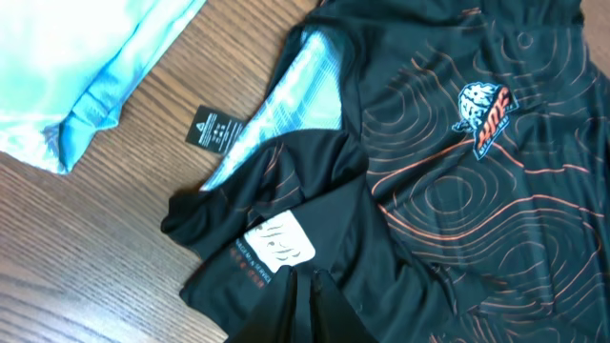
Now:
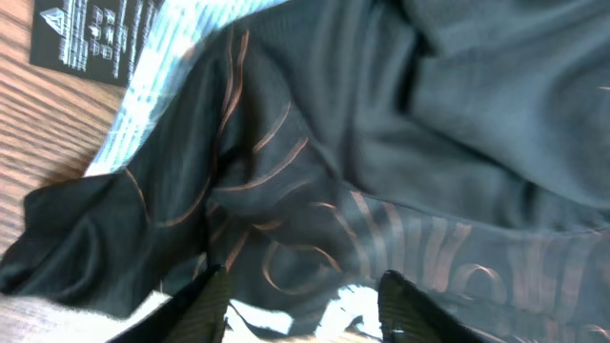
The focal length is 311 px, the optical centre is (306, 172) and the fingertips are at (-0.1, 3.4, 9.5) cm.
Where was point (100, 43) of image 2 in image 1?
[216, 136]
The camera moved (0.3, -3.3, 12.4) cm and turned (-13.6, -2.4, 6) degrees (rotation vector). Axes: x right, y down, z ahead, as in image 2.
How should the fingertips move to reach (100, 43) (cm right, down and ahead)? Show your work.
In image 1: (216, 136)
Lens distortion: small
Without the rotation = (216, 136) rotated by (13.6, 2.4, -6) degrees = (218, 68)
Parallax in x = 218 − 100 = 118 px
Pixels from centre = 218 − 306 = -88 px
Depth = (focal length × move right − pixels from centre × move ahead) / parallax = (311 × 0.3 − (-88) × 12.4) / 118 = (93.3 − (-1091.2)) / 118 = 1184.5 / 118 = 10.0 cm
Right of the camera = (x − centre x) × depth / focal length = (100 − 306) × 10.0 / 311 = -6.6 cm
Down from the camera = (y − centre y) × depth / focal length = (43 − 172) × 10.0 / 311 = -4.1 cm
From the fingertips = (right, down, depth) − fingertips = (-6.6, -4.1, 10.0) − (-0.1, 3.4, 9.5) = (-6.5, -7.5, 0.5) cm
Between the fingers? no
